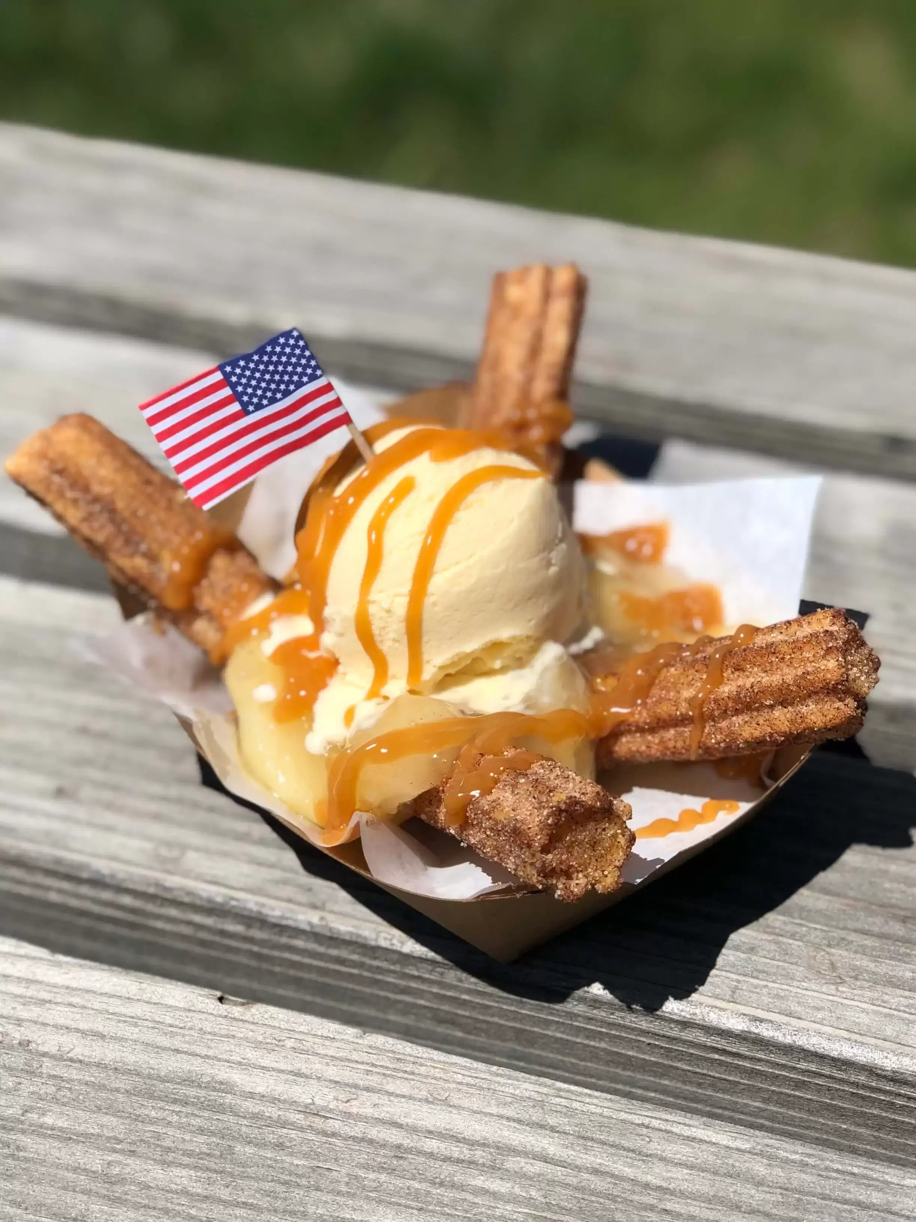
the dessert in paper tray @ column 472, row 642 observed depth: 31.2 centimetres
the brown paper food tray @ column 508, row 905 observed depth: 28.1 centimetres
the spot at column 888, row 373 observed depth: 41.9 centimetres
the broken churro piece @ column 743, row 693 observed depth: 29.0 centimetres
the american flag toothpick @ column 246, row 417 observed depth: 31.0 centimetres
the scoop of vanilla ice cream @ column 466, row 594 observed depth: 30.9 centimetres
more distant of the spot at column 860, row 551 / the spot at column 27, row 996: The spot at column 860, row 551
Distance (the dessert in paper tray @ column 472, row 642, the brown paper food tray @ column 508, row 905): 5.5 centimetres
